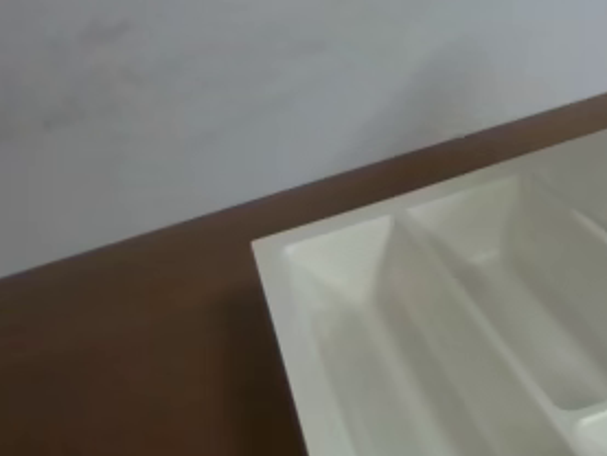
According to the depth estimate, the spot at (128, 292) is 535 millimeters from the camera.
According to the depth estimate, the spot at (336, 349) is 412 millimeters from the camera.
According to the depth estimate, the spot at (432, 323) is 385 millimeters from the camera.
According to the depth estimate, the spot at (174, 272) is 545 millimeters from the camera.
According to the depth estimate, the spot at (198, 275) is 532 millimeters from the camera.
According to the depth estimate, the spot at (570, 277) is 387 millimeters from the camera.
